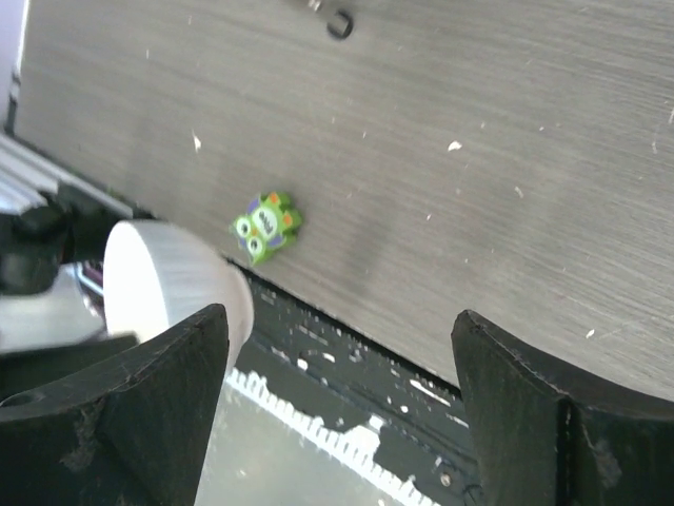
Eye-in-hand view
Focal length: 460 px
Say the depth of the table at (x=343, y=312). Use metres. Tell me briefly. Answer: The range from the camera to the table at (x=343, y=312) is 0.445 m.
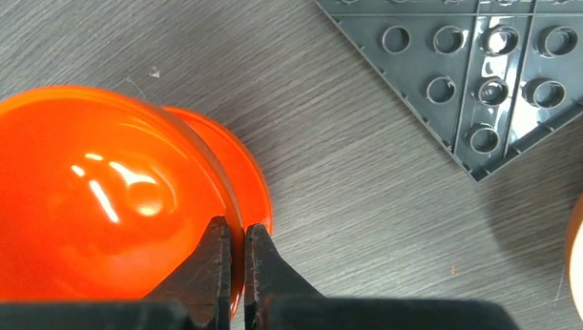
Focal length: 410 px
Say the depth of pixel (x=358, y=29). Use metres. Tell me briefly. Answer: The range from the camera to pixel (x=358, y=29) is 0.208 m.
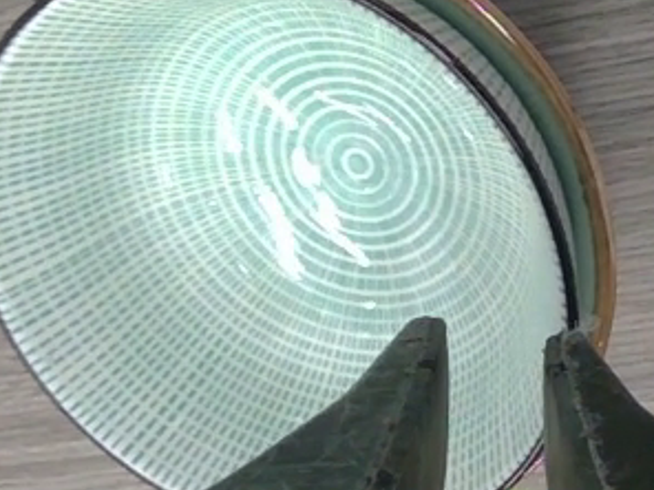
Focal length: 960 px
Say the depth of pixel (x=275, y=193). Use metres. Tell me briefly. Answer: The range from the camera to pixel (x=275, y=193) is 0.209 m.
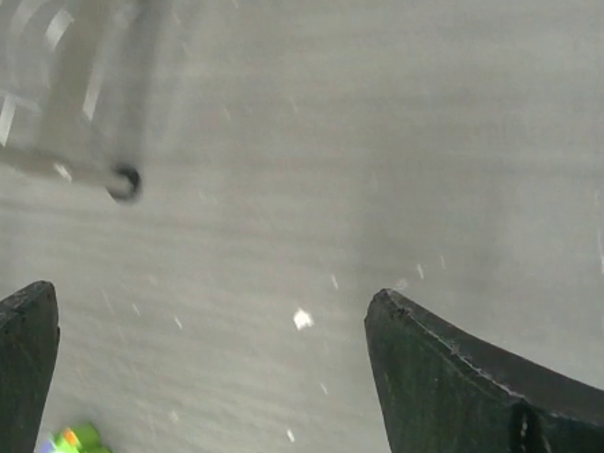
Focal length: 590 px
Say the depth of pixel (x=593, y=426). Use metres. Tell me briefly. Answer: The range from the camera to pixel (x=593, y=426) is 0.066 m.
